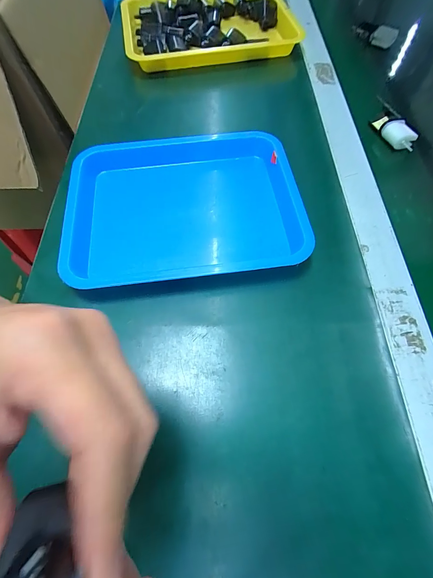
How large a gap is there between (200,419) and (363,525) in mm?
150

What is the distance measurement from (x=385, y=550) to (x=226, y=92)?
674 millimetres

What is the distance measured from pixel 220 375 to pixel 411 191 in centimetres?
38.0

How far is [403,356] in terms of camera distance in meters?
0.281

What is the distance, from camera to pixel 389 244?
0.344 metres

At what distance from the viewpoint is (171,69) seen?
526 mm

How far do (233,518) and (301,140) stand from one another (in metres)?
0.498

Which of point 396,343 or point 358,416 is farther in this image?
point 396,343

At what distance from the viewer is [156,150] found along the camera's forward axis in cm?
39.0

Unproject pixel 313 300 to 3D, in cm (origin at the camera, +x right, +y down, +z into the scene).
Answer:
(10.9, 1.3, 31.1)

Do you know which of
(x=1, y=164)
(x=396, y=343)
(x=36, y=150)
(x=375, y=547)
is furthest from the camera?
(x=36, y=150)

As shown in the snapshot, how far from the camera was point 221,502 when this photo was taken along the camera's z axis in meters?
0.230

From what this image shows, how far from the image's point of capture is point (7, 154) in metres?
0.388

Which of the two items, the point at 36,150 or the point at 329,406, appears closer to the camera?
the point at 329,406

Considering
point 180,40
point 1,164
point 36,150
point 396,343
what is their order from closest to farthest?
point 396,343, point 1,164, point 36,150, point 180,40

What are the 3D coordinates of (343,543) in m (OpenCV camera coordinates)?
(0.096, 0.194, 0.212)

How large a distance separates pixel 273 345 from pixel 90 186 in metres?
0.350

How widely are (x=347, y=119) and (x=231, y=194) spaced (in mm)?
239

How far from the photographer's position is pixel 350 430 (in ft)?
0.832

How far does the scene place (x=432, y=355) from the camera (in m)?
0.282

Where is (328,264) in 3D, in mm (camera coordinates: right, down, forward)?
(132, -29, 329)

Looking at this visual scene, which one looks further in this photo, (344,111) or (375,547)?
(344,111)

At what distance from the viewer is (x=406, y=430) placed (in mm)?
252
